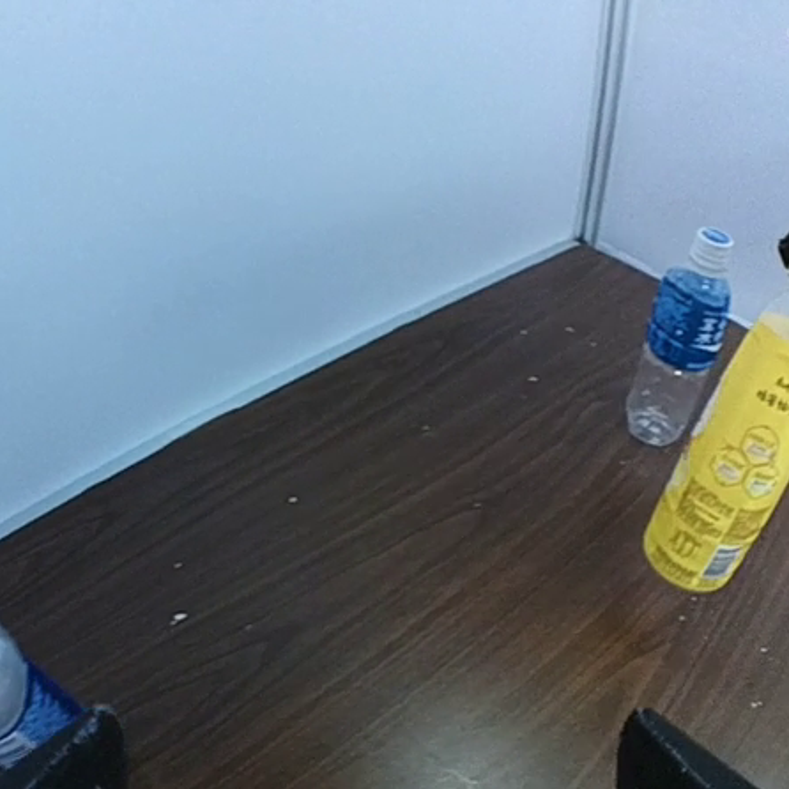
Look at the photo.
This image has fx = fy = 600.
Question: Is the yellow bottle seen at (736, 464) located up or down from the blue-capped bottle seen at (690, 308), as seen in the picture?
[A] down
[B] up
Answer: [A]

Question: Does the blue-capped bottle seen at (690, 308) sit left of your fingertips?
[A] Yes
[B] No
Answer: [B]

Question: Hey, if someone wanted to slide the yellow bottle seen at (736, 464) so it lines up with the gripper, would they push it right or left in the photo?
[A] right
[B] left
Answer: [B]

